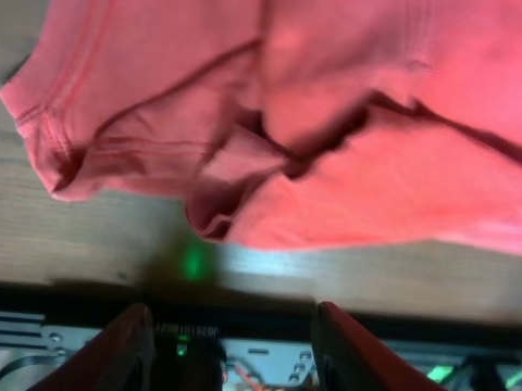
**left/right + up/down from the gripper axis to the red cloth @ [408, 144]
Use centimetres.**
It's 7.2 centimetres right and 2.8 centimetres up.

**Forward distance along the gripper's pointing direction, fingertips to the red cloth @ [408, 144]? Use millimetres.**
That'd be 67 millimetres.

